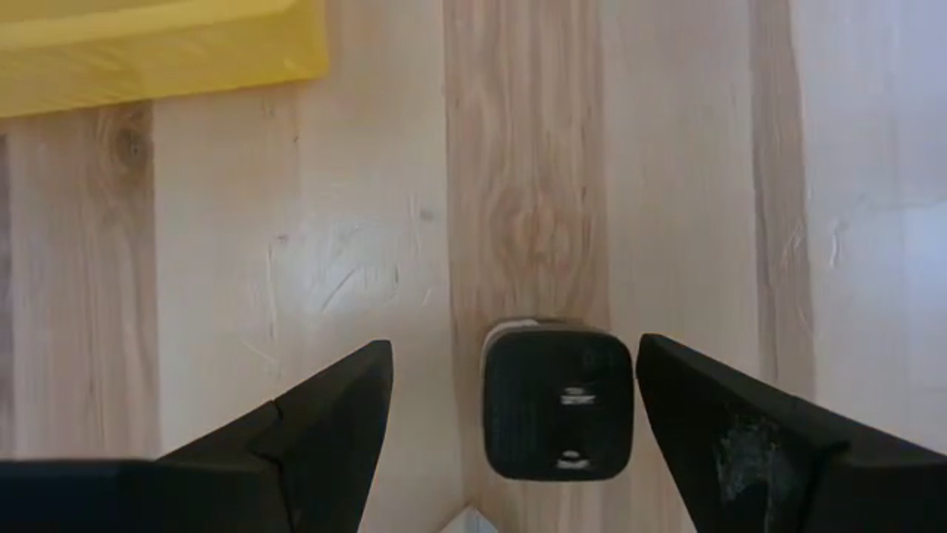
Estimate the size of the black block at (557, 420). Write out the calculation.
Physical size ~ 3.5 cm
Endpoints: (557, 323), (557, 481)
Apparent size = 481 - 323 = 158 px
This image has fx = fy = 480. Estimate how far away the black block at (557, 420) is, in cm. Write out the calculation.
Depth = focal length * physical size / apparent size = 480 * 3.5 / 158 = 10.6 cm
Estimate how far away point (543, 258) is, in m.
0.14
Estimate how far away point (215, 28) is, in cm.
9.2
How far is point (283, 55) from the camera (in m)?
0.12
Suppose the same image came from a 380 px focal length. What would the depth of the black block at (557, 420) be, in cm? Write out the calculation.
Depth = focal length * physical size / apparent size = 380 * 3.5 / 158 = 8.4 cm
